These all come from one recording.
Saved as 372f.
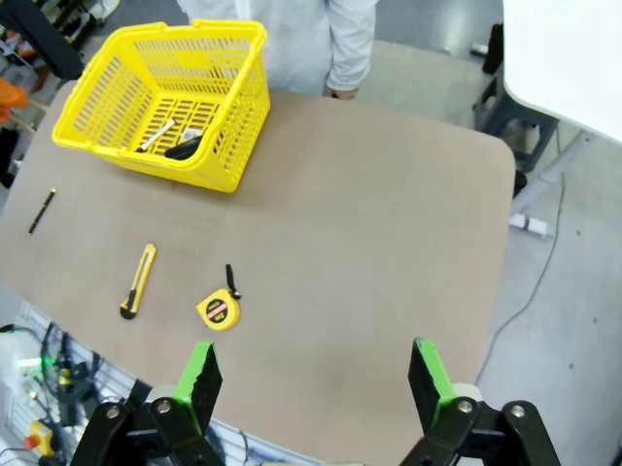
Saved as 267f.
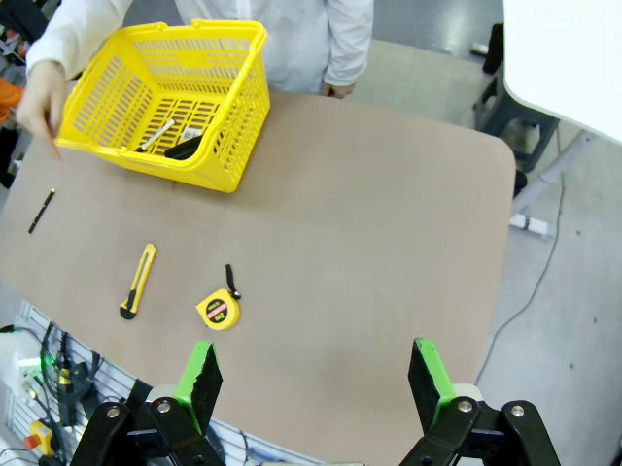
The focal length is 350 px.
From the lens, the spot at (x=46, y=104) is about 343 mm away.
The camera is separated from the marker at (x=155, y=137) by 637 mm.
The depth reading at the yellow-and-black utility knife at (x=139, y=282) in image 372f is 581 mm.
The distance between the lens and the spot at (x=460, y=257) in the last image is 516 mm.
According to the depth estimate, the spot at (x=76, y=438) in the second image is 679 mm from the camera.
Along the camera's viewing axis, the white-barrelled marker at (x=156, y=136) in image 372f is 637 mm out.
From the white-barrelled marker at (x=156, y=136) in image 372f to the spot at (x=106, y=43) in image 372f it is 224 mm.
